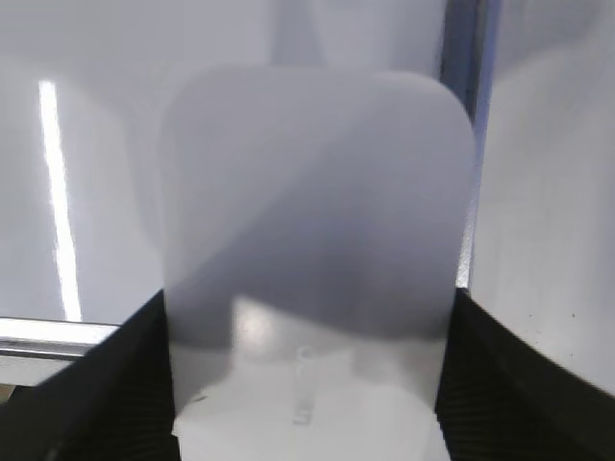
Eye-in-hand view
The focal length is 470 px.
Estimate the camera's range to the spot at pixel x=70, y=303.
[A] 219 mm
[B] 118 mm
A

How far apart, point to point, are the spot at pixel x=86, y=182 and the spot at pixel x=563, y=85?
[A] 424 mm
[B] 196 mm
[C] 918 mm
B

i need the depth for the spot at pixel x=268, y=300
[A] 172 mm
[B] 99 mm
B

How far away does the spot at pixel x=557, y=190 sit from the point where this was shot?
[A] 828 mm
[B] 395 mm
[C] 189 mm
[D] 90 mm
C

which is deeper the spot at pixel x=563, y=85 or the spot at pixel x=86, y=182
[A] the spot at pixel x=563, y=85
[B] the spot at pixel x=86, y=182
B

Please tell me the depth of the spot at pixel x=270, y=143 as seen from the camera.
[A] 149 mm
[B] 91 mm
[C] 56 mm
B

